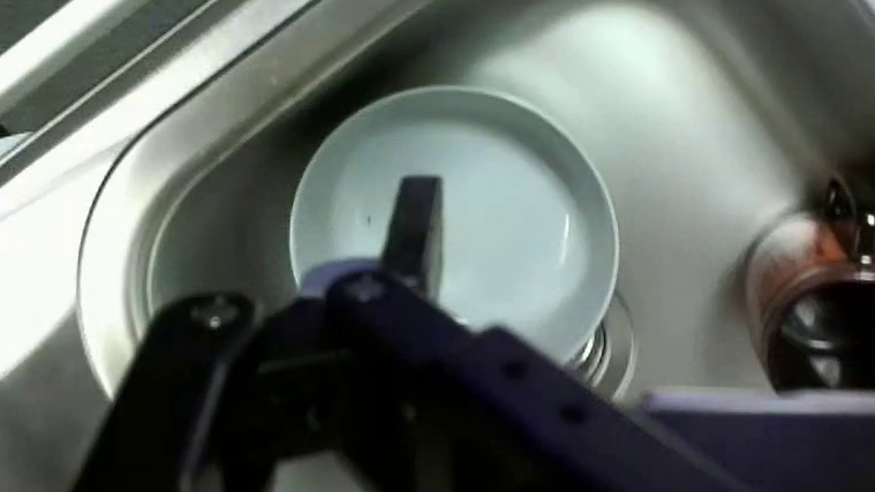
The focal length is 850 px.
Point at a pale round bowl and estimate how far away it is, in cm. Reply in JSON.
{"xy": [488, 201], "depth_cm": 51.2}
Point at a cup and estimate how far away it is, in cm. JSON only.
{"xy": [805, 293], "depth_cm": 43.3}
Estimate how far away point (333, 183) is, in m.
0.484
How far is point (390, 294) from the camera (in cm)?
11.6
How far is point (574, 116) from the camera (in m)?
0.506
